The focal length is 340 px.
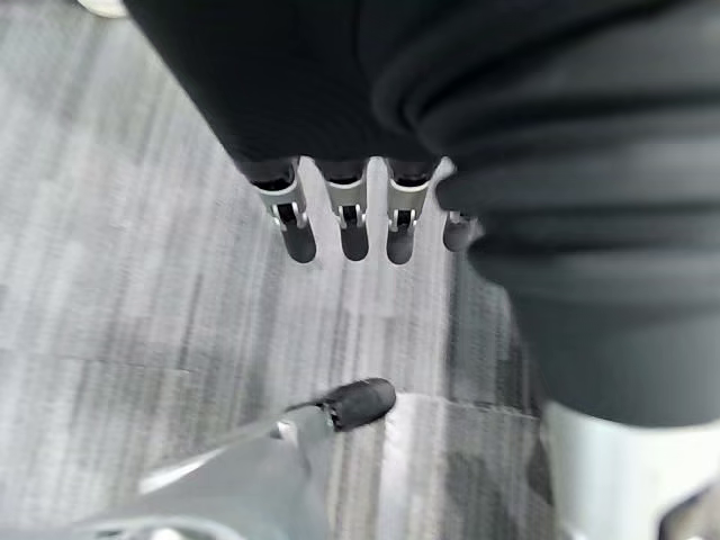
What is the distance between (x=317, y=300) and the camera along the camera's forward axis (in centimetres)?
55.0

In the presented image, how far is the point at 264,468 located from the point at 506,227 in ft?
0.771

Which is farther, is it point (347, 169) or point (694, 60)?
point (347, 169)

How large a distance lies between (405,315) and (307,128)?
498mm

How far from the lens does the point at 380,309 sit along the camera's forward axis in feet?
1.833

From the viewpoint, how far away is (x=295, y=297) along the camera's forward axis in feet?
1.793

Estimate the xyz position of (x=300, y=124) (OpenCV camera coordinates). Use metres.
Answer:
(-0.015, -0.035, 0.077)

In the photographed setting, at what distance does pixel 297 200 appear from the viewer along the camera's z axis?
139 millimetres

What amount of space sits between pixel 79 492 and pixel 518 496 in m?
0.639

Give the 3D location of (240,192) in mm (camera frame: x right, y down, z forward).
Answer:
(-214, -145, 564)

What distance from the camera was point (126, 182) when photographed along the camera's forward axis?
0.550m

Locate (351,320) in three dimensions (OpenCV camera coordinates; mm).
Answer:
(-29, 64, 551)

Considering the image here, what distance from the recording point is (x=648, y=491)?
0.203 feet

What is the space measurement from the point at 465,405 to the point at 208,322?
0.425 meters

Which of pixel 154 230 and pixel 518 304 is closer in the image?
pixel 518 304

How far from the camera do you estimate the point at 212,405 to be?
50.9 centimetres

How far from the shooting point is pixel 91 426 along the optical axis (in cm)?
48.8

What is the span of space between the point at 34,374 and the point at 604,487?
68.9cm

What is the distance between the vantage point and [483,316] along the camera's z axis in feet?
1.887

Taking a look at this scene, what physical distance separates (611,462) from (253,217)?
0.567 metres

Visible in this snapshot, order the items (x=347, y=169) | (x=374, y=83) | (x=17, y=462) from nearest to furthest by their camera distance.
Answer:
(x=374, y=83) < (x=347, y=169) < (x=17, y=462)

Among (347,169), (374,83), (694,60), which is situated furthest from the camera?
(347,169)
